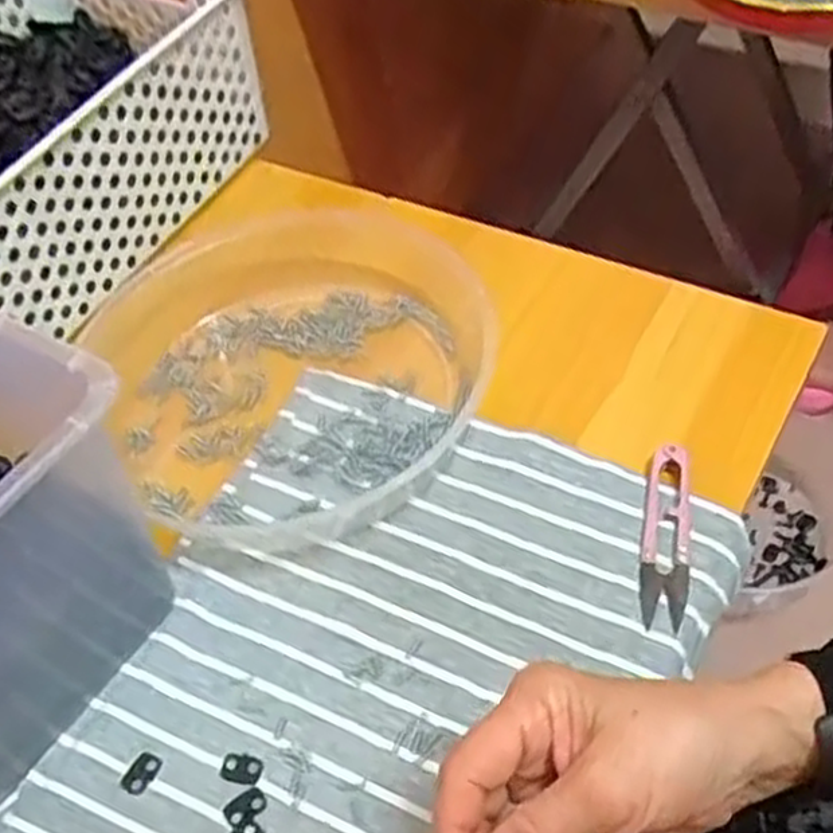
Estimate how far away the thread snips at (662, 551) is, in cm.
47.3
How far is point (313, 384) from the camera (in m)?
0.52
